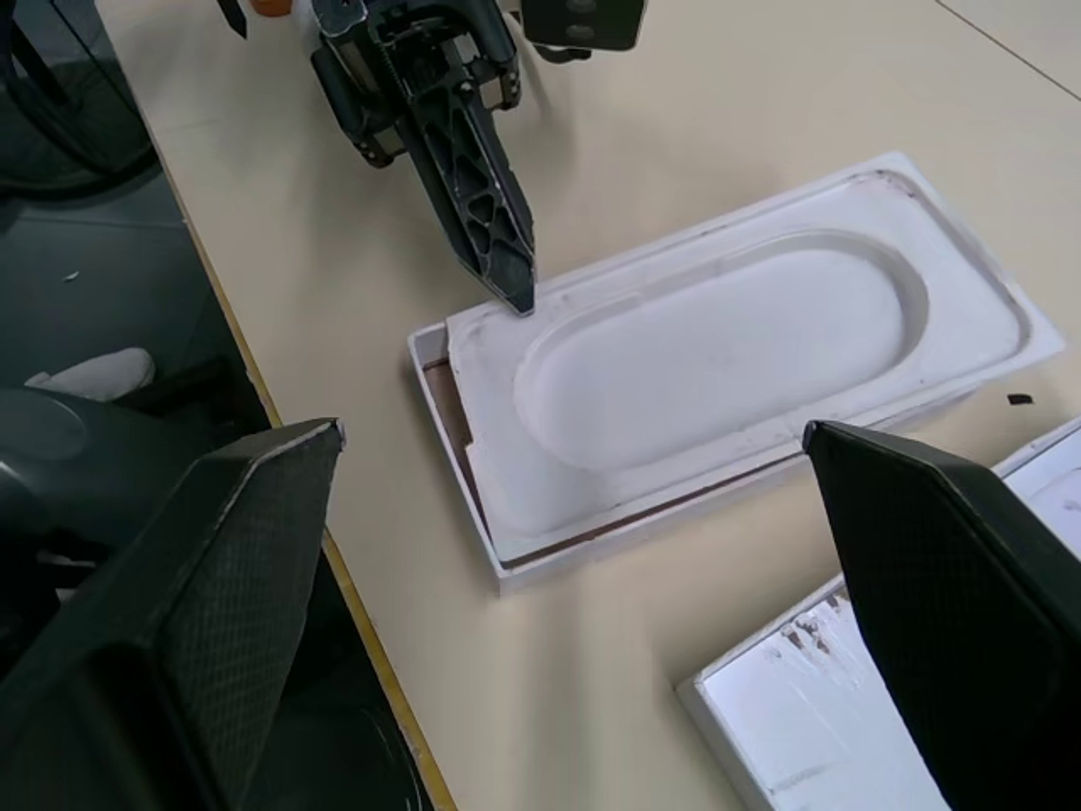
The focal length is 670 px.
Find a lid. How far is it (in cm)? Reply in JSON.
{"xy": [564, 389], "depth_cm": 22.0}
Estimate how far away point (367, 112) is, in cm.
21.8
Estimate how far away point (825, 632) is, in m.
0.188
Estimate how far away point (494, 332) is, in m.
0.227
